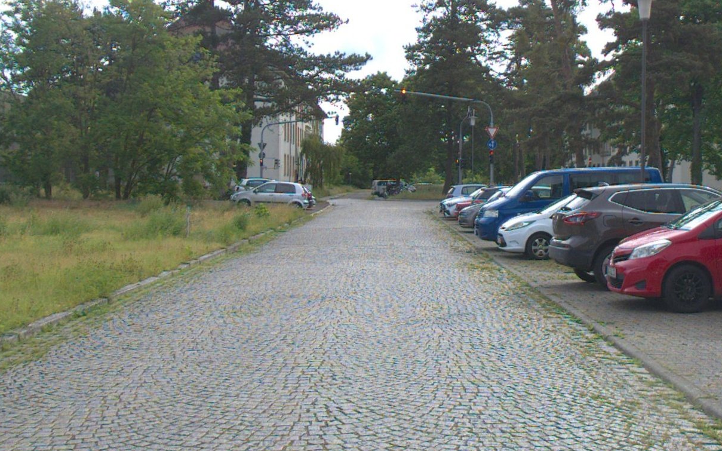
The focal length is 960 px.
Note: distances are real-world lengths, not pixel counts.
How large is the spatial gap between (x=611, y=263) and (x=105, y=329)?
659 centimetres

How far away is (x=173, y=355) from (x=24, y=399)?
76.1 inches

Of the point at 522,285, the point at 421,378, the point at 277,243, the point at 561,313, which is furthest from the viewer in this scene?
the point at 277,243

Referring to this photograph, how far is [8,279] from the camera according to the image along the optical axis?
14.2 metres

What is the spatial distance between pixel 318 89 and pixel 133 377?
56112mm

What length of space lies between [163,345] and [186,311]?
2.54 metres

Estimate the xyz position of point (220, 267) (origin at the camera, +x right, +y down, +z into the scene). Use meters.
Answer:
(-2.66, 0.76, 18.48)

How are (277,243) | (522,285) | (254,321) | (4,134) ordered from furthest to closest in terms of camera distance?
(4,134) > (277,243) > (522,285) > (254,321)

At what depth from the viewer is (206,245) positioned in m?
22.1

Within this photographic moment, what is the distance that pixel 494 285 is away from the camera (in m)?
15.5

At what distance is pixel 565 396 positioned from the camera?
720 centimetres

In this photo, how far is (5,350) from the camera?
31.1ft

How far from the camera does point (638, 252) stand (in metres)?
12.5

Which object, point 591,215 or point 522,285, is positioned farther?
point 522,285

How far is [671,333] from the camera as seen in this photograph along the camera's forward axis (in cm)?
1043

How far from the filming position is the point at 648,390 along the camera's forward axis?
7711 millimetres

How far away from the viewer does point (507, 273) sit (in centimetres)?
1824

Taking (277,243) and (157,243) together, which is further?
(277,243)

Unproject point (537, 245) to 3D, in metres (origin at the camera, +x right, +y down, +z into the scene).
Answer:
(3.88, 0.42, 21.05)

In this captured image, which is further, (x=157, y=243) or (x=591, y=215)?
(x=157, y=243)

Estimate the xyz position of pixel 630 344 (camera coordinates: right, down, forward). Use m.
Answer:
(2.71, 1.15, 9.66)

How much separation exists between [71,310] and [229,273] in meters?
5.60

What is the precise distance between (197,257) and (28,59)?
1194 inches
